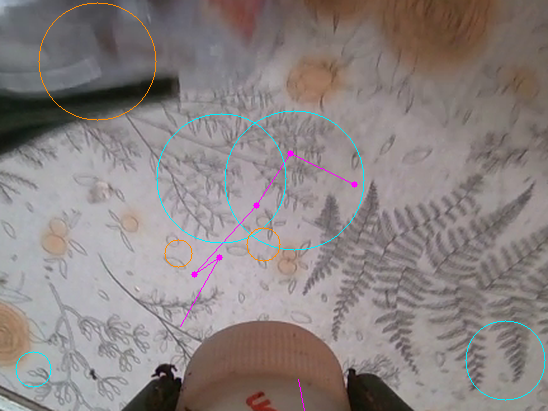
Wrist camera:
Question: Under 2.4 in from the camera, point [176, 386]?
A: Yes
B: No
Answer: B

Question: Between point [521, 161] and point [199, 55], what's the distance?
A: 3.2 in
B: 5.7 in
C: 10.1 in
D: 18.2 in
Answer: B

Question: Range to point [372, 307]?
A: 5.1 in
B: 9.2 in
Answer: B

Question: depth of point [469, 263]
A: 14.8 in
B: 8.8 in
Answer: B

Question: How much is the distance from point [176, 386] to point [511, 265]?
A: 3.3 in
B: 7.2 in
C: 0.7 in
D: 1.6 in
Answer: B

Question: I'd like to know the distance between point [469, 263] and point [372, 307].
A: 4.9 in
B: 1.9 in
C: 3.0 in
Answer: B

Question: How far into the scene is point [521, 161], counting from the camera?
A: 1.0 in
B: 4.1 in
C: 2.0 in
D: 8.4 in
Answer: D

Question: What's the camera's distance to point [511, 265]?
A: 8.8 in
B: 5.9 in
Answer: A

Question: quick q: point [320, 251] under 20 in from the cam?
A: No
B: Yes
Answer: B

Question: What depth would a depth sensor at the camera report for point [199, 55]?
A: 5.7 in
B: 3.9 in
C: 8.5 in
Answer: C

